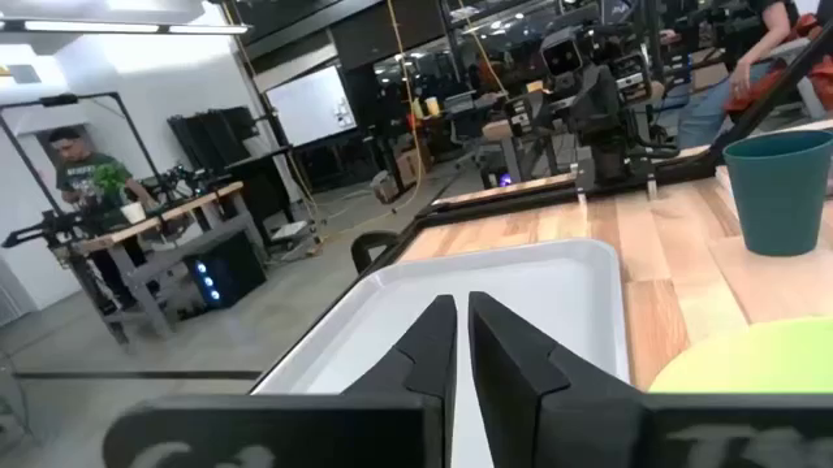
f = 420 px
Which way in the frame, right or left, does the teal cup need to be nudged to align with the gripper?
left
Horizontally speaking, would a leftward step take the gripper toward the tray at (551, 278)? Reply YES or NO.
NO
Tell me if the teal cup is up or down from the tray at (551, 278) in this photo.
up
